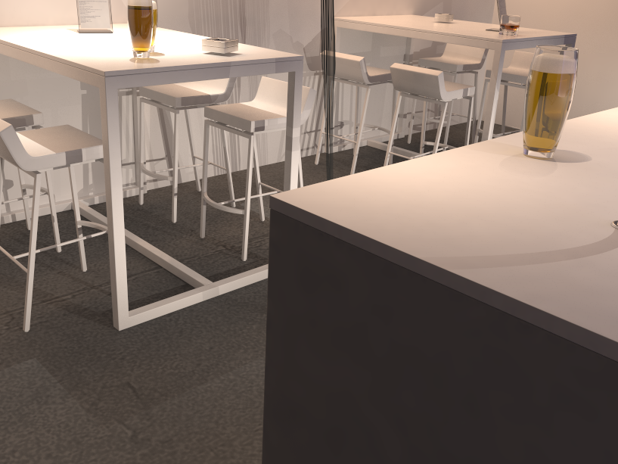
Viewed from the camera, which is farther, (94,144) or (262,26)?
(262,26)

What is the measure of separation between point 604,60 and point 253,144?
13.5 ft

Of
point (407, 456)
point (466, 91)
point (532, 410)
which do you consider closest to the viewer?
point (532, 410)

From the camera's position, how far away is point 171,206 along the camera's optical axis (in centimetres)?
424

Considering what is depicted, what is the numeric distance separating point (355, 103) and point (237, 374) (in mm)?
3243

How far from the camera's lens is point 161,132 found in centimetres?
443

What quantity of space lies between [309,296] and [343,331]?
92mm

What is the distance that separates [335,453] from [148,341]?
5.48ft

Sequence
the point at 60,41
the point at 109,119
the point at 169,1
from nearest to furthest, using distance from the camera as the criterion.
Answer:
1. the point at 109,119
2. the point at 60,41
3. the point at 169,1

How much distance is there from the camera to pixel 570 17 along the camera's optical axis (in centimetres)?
612

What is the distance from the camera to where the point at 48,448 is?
7.11 feet

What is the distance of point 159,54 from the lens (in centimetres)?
287

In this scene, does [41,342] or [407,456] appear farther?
[41,342]

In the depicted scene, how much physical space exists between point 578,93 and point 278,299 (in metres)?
5.75

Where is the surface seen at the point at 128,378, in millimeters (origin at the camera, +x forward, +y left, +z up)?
(2535, 681, -552)

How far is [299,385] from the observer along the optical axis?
1.30 m

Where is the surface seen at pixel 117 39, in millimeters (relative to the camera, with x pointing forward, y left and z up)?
(3279, 947, 951)

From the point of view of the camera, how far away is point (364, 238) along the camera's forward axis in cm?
108

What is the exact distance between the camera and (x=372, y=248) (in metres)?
1.07

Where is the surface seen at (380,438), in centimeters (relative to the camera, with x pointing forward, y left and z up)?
(116, -12, -35)

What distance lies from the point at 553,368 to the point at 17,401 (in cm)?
205

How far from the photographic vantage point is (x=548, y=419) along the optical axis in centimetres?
91

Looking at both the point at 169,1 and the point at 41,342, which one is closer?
the point at 41,342
